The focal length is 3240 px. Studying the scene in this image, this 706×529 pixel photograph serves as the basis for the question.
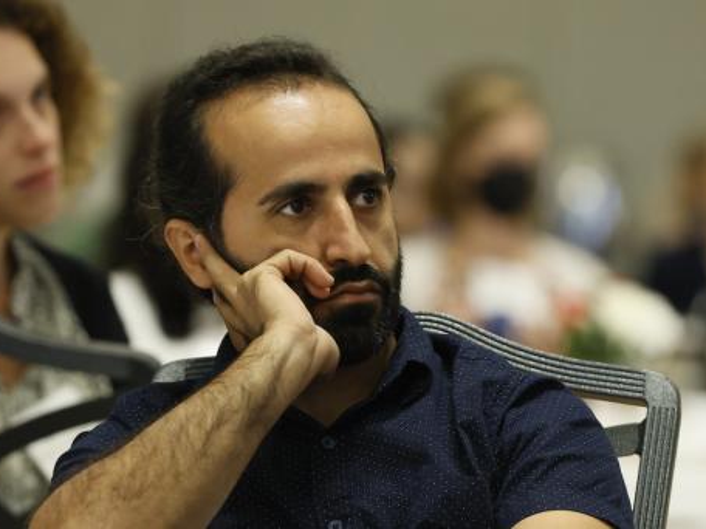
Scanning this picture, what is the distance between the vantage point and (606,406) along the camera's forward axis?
701cm

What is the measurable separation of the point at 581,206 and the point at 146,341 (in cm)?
863

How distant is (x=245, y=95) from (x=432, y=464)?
466mm

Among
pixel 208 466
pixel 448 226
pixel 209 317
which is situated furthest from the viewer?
pixel 448 226

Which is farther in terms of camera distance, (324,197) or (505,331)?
(505,331)

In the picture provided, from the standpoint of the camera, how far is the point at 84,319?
527 centimetres

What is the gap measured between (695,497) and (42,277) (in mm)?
1144

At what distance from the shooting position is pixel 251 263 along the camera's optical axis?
3464 mm

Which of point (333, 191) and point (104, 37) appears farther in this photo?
point (104, 37)

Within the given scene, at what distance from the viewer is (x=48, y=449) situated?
4911 mm

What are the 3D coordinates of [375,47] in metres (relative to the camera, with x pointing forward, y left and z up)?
(15.07, -0.10, 1.01)

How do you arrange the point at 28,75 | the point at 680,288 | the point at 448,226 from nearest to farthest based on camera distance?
the point at 28,75 < the point at 448,226 < the point at 680,288

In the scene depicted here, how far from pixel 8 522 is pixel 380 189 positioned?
3.59 ft

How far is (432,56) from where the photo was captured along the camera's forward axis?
15219 millimetres

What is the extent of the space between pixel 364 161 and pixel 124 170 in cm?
335

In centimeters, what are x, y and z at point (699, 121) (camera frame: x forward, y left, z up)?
(1558, -166, 69)

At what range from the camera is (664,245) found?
44.6 feet

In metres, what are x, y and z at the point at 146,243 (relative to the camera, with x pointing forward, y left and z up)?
(4.06, 0.26, 0.03)

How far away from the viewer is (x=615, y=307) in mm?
7351

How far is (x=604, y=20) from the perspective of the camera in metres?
15.3

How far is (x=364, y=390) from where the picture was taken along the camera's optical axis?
3489 mm

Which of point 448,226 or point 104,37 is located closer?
point 448,226

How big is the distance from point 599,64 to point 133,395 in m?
12.0
